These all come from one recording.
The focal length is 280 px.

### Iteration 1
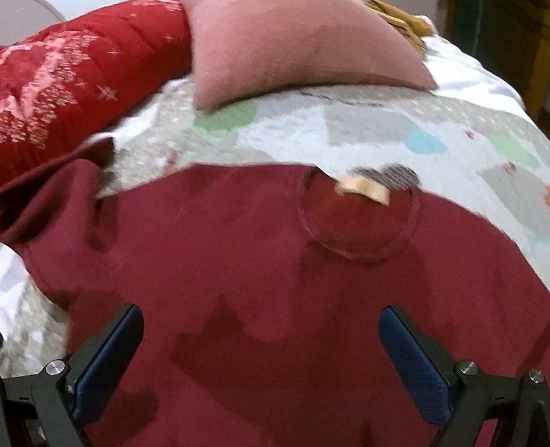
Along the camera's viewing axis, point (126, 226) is 22 centimeters out.
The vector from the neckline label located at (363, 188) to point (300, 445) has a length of 20 centimeters.
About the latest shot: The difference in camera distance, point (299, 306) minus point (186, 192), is -7 centimeters.
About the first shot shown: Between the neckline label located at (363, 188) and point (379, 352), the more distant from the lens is the neckline label located at (363, 188).

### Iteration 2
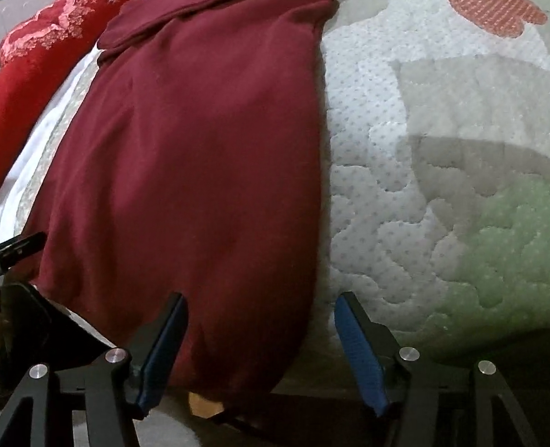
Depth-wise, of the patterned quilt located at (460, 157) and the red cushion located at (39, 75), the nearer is the patterned quilt.
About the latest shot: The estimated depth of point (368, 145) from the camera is 12 centimeters.
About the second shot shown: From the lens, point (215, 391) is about 12 centimeters away.

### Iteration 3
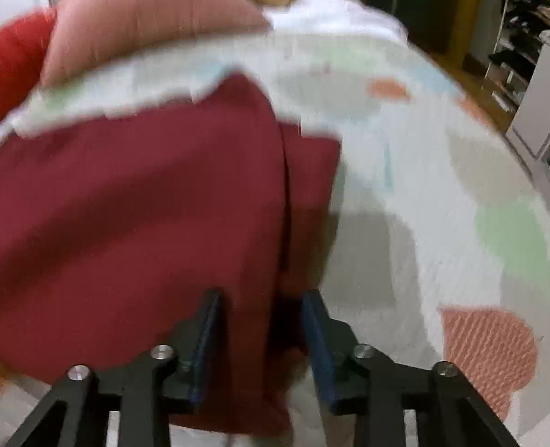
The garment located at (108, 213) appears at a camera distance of 16 centimeters.
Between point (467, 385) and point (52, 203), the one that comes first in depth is point (467, 385).
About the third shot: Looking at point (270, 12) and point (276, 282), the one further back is point (270, 12).
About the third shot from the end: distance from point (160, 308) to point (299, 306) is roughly 9 centimeters

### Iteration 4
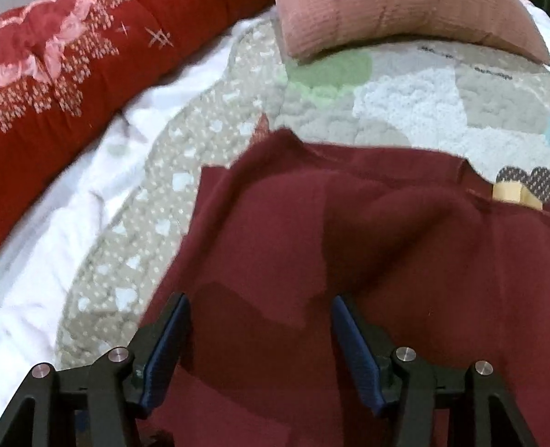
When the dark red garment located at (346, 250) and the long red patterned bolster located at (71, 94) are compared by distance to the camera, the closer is the dark red garment.
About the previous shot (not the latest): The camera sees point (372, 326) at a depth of 14 centimeters.
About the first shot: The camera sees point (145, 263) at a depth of 19 centimeters.
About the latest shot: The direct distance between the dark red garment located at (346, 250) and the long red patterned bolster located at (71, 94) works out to 29 centimeters.
